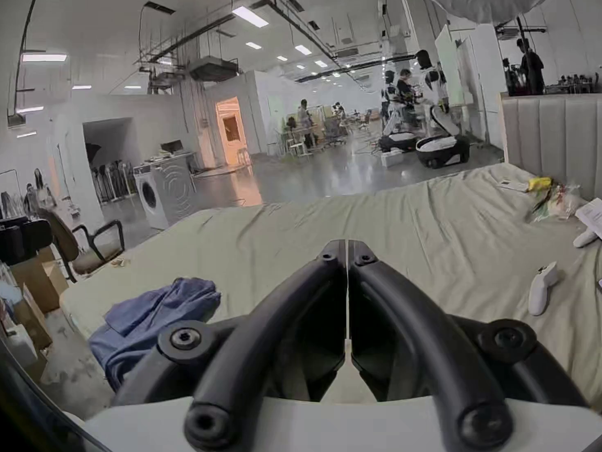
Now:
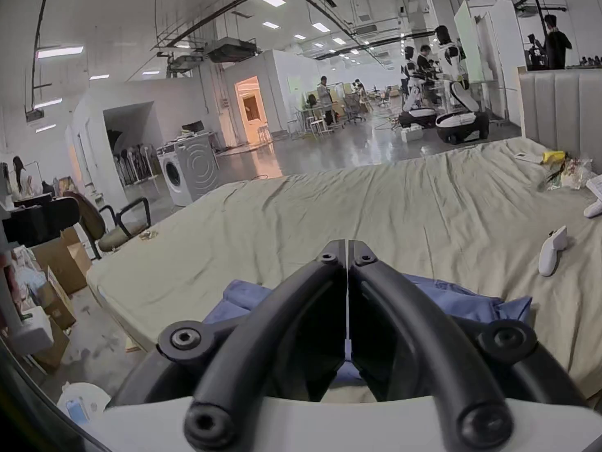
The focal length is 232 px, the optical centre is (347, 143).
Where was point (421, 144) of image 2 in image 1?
[401, 169]
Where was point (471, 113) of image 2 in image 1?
[452, 137]
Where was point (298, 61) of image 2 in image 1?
[279, 83]
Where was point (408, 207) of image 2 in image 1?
[388, 243]
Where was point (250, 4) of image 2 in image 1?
[234, 23]
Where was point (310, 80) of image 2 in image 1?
[290, 102]
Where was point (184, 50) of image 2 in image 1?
[166, 66]
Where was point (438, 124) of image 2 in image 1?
[418, 148]
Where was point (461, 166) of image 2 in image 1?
[444, 197]
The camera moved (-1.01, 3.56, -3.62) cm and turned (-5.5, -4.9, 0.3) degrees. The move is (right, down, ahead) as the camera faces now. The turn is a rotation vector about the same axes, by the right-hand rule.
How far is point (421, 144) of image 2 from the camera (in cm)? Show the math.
In image 1: (401, 169)
Lens distortion: small
Without the rotation = (401, 169) rotated by (5.5, 4.9, -0.3) degrees = (422, 147)
Shift in y = 147 - 144 = 3 px, too small to triangulate
Depth by eye ≈ 319.6 cm
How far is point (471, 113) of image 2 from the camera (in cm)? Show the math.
In image 1: (452, 137)
Lens distortion: too large to triangulate
Depth by eye ≈ 274.8 cm
